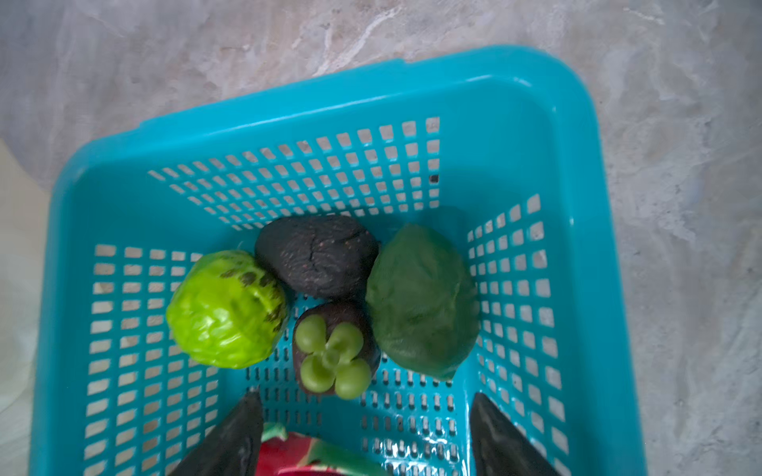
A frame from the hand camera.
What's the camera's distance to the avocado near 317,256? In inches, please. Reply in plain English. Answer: In this image, the depth of the avocado near 317,256 is roughly 6.8 inches.
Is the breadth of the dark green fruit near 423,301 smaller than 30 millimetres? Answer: no
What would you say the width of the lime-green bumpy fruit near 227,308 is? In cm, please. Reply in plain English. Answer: For the lime-green bumpy fruit near 227,308, the width is 6.8 centimetres.
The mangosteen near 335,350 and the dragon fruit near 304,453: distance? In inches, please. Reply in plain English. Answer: The distance from the mangosteen near 335,350 to the dragon fruit near 304,453 is 2.3 inches.
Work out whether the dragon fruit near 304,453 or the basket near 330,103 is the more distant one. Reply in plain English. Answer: When the dragon fruit near 304,453 and the basket near 330,103 are compared by camera distance, the farther is the dragon fruit.
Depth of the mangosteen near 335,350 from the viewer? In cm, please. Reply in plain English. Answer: The mangosteen near 335,350 sits 15.3 centimetres from the camera.
